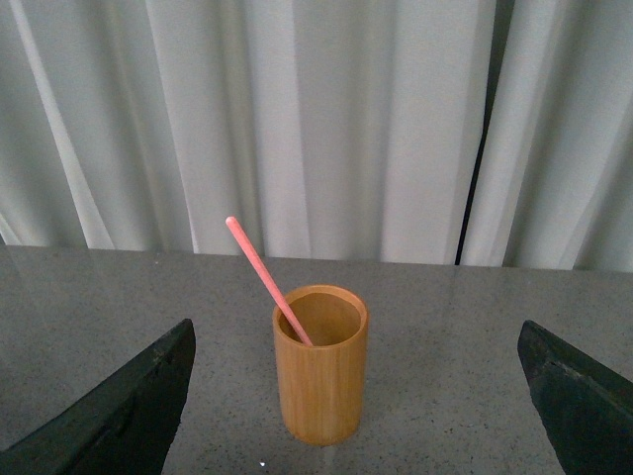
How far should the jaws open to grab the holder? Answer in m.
0.075
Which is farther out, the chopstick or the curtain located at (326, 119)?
curtain
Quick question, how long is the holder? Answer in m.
0.148
